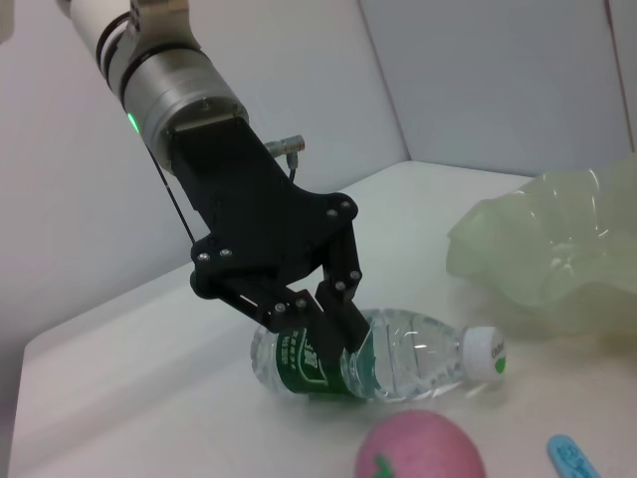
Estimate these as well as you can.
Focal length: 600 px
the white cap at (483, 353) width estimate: 26 mm
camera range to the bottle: 383 mm
